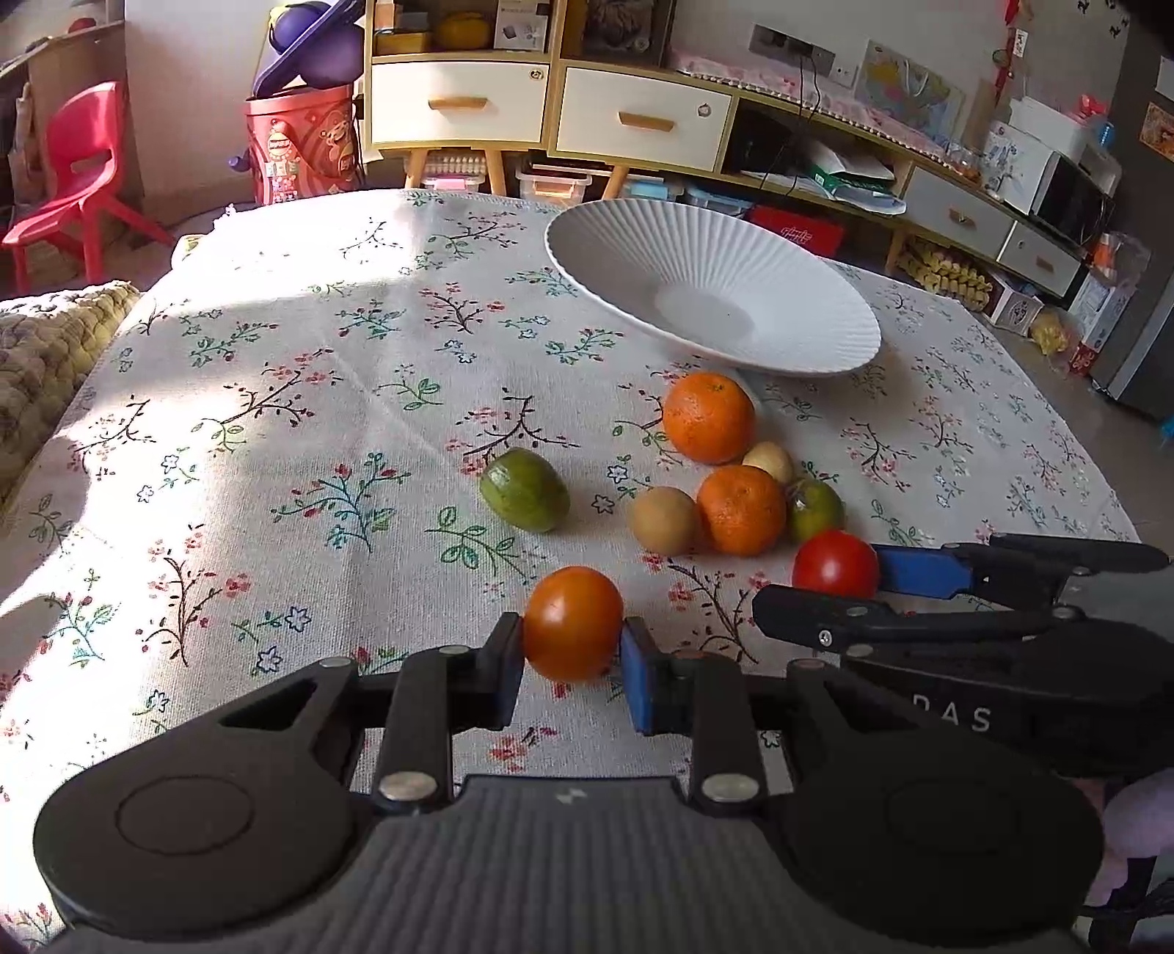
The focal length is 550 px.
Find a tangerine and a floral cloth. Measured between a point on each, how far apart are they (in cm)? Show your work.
Tangerine: at (706, 409), depth: about 22.6 cm
Floral cloth: at (250, 498), depth: about 19.6 cm
Gap in the image plane: about 19.2 cm
Depth gap = 22.6 - 19.6 = 3.0 cm
Distance = sqrt(gap in the image plane^2 + depth gap^2) = sqrt(19.2^2 + 3.0^2) = 19.4 cm
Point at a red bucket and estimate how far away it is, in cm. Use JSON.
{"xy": [303, 150], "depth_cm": 89.0}
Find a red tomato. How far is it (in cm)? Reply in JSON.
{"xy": [837, 564], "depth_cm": 18.2}
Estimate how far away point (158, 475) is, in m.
0.192
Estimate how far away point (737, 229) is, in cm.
36.1
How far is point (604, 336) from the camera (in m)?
0.301
